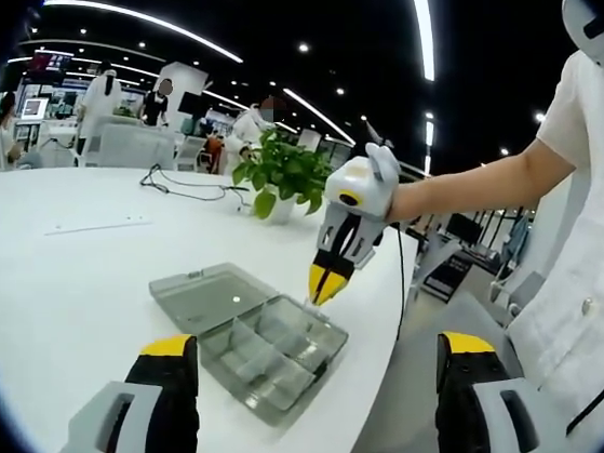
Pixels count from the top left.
depth to the box at [247, 341]: 23 centimetres
